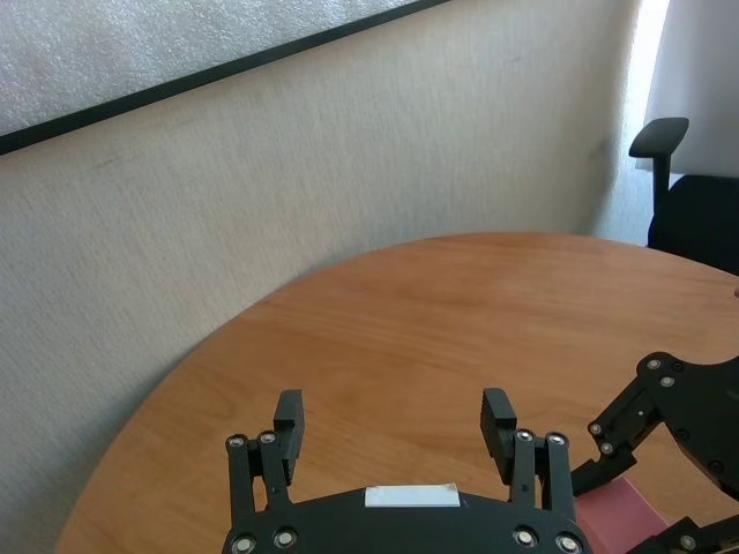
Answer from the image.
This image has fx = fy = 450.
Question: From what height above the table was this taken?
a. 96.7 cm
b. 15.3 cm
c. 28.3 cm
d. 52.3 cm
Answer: c

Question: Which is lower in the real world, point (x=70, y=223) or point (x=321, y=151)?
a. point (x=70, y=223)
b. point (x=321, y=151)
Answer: b

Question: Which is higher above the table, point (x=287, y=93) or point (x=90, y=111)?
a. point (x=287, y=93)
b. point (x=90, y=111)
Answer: b

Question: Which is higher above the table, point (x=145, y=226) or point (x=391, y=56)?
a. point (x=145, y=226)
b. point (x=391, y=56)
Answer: b

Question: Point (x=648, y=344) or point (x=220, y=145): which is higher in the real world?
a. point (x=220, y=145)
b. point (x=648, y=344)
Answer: a

